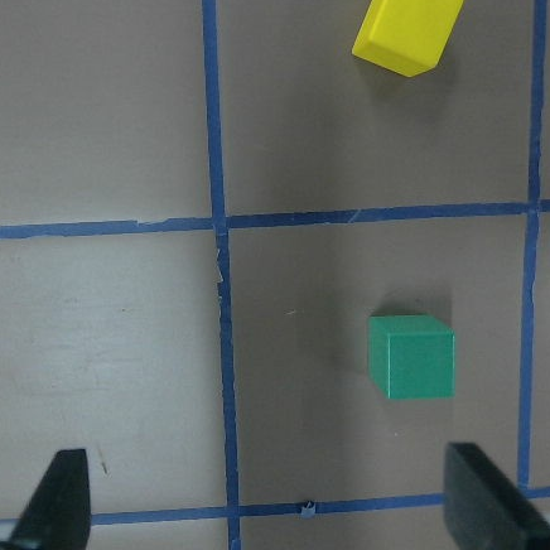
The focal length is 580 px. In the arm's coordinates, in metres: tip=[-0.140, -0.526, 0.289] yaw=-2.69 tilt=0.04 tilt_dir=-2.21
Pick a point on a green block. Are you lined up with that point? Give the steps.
Green block: pixel (410, 347)
Spot straight below the gripper: (223, 286)
Error right in the picture ≈ 0.129 m
Error up in the picture ≈ -0.039 m
Picture right, in the arm's axes = (cos(yaw), sin(yaw)) = (cos(-2.69), sin(-2.69)) = (-0.900, -0.436)
Picture up, in the arm's axes = (-sin(yaw), cos(yaw)) = (0.436, -0.900)
Move = error right · picture right + error up · picture up = 0.129 · (-0.900, -0.436) + (-0.039) · (0.436, -0.900) = (-0.133, -0.021) m
Target = tip + move = (-0.140, -0.526) + (-0.133, -0.021) = (-0.273, -0.547) m
Distance to move = √((-0.133)² + (-0.021)²) = 0.135 m
Lined up (within 0.02 m)? 0.135 ≥ 0.02, so no
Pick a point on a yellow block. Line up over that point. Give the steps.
Yellow block: pixel (408, 25)
Spot straight below the gripper: (223, 286)
Error right in the picture ≈ 0.123 m
Error up in the picture ≈ 0.179 m
Picture right, in the arm's axes = (cos(yaw), sin(yaw)) = (cos(-2.69), sin(-2.69)) = (-0.900, -0.436)
Picture up, in the arm's axes = (-sin(yaw), cos(yaw)) = (0.436, -0.900)
Move = error right · picture right + error up · picture up = 0.123 · (-0.900, -0.436) + 0.179 · (0.436, -0.900) = (-0.033, -0.215) m
Target = tip + move = (-0.140, -0.526) + (-0.033, -0.215) = (-0.173, -0.741) m
Distance to move = √((-0.033)² + (-0.215)²) = 0.218 m
Lined up to begin with (within 0.02 m)? 0.218 ≥ 0.02, so no
